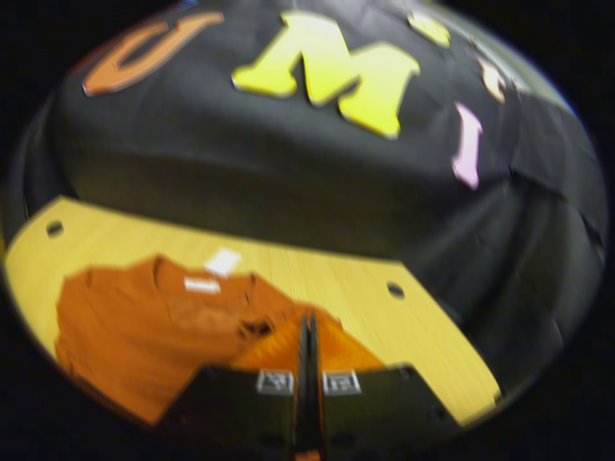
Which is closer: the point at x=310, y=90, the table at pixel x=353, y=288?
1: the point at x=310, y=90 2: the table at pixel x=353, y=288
1
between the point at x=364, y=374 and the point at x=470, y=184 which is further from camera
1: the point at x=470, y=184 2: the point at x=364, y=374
1
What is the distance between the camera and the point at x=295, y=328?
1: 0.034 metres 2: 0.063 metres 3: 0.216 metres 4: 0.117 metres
4
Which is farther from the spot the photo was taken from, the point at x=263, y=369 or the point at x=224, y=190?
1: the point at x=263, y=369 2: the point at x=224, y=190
2
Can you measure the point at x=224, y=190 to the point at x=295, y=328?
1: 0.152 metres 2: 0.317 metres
2
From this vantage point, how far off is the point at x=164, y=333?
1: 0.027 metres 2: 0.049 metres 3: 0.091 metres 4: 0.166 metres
4
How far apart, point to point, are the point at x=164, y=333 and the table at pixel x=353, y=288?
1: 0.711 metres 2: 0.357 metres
2
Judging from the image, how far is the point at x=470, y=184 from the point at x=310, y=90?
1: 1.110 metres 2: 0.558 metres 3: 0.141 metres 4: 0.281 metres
2
